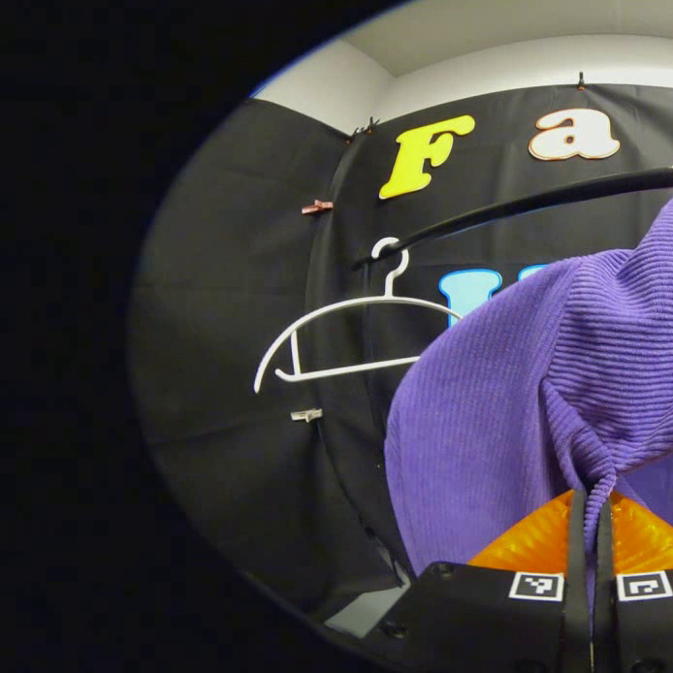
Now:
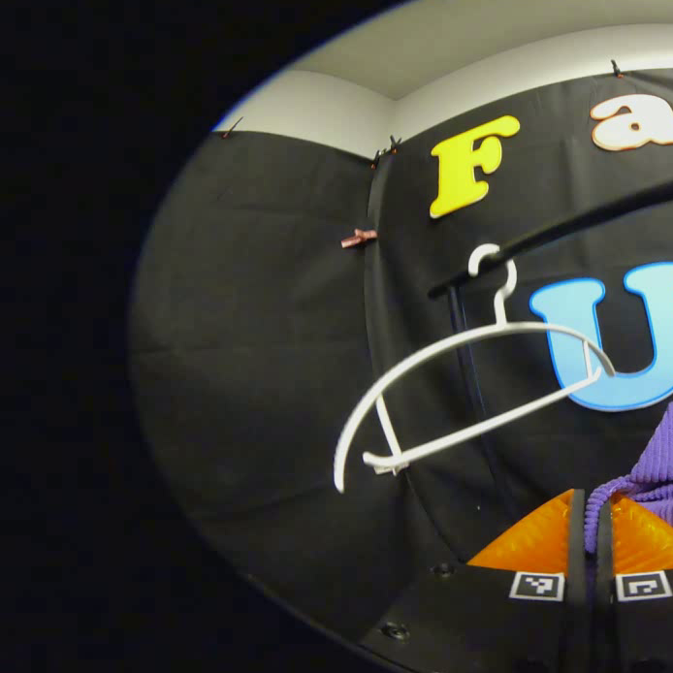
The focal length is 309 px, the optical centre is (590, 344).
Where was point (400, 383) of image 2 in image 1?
[326, 341]
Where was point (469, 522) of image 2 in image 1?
[368, 478]
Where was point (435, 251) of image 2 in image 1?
[375, 229]
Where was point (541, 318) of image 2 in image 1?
[442, 297]
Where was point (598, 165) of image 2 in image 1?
[525, 171]
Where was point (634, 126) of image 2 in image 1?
[569, 139]
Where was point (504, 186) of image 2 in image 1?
[443, 180]
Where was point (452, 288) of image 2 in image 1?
[366, 265]
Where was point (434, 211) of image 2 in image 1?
[382, 194]
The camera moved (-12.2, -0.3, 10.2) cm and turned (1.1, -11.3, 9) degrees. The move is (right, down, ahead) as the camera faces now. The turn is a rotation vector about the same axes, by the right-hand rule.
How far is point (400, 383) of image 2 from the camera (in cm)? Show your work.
In image 1: (326, 341)
Lens distortion: too large to triangulate
Depth by eye ≈ 69.6 cm
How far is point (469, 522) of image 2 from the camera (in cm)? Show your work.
In image 1: (368, 478)
Lens distortion: too large to triangulate
Depth by eye ≈ 71.1 cm
